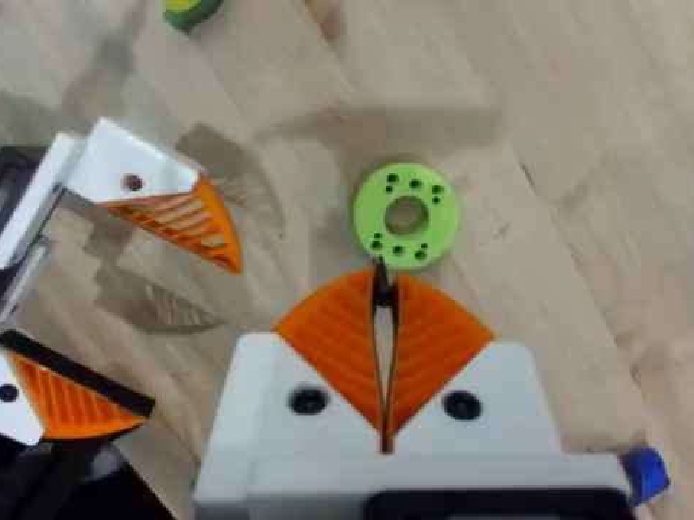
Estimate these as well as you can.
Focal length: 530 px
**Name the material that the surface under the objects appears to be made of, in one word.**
Wood

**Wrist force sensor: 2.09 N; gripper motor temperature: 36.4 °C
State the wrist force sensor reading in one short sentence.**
The wrist force sensor reads 2.09 N.

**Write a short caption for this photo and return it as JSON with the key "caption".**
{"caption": "Orange and white robot grippers above a wooden surface with a round, holed part"}

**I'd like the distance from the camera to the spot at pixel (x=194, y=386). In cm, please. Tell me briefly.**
Roughly 49.0 centimeters from the viewpoint.

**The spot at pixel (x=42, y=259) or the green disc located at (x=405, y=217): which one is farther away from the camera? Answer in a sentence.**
The farther one is the green disc located at (x=405, y=217).

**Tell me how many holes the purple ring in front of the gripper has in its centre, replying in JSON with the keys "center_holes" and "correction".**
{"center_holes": 1, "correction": "The ring is light green, not purple."}

